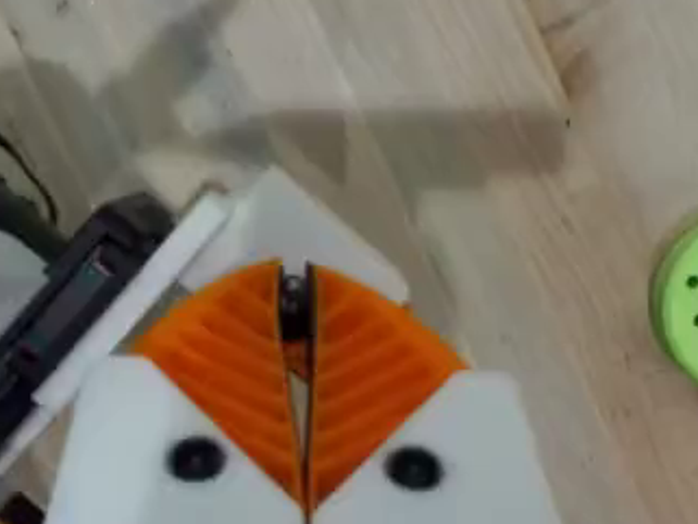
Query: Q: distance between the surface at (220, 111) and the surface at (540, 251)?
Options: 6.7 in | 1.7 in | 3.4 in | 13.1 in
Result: 6.7 in
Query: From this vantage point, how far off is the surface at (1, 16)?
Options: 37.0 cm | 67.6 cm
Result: 37.0 cm
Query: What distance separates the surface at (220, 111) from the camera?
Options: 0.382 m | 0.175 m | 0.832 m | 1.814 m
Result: 0.382 m
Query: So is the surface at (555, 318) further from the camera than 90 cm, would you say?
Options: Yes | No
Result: No
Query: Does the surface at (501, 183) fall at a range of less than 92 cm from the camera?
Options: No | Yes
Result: Yes
